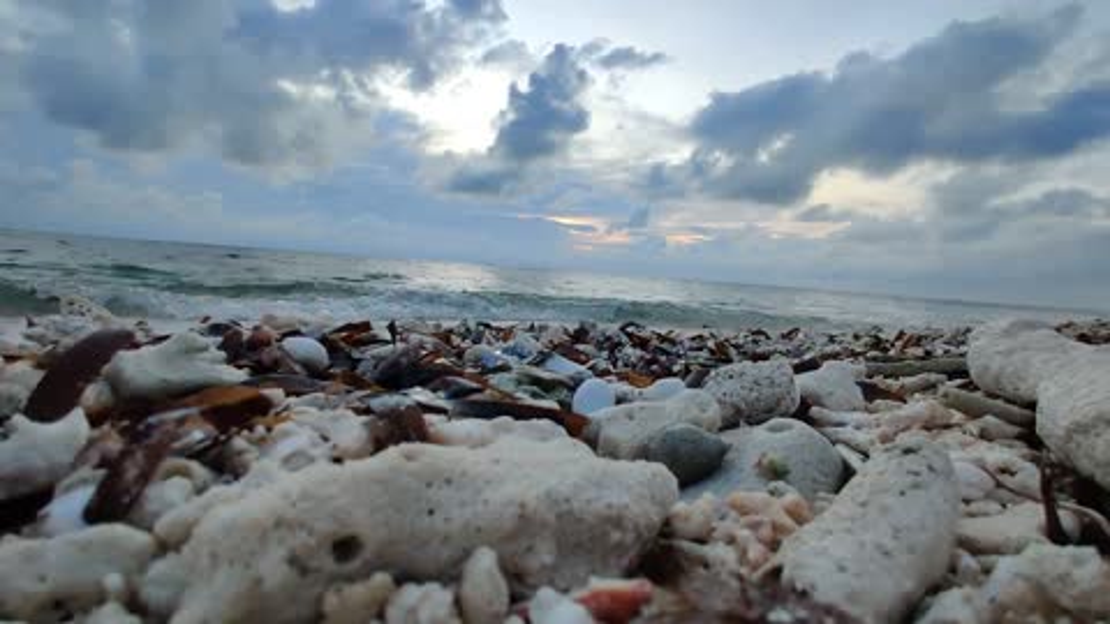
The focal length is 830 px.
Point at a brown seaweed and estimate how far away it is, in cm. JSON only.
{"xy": [132, 470], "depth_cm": 29.9}
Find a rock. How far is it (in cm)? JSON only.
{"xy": [775, 461], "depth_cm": 40.4}
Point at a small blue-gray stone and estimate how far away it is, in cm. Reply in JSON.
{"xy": [685, 451], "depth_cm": 42.1}
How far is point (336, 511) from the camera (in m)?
0.26
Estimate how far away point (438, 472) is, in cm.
28.2
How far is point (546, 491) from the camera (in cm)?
28.5
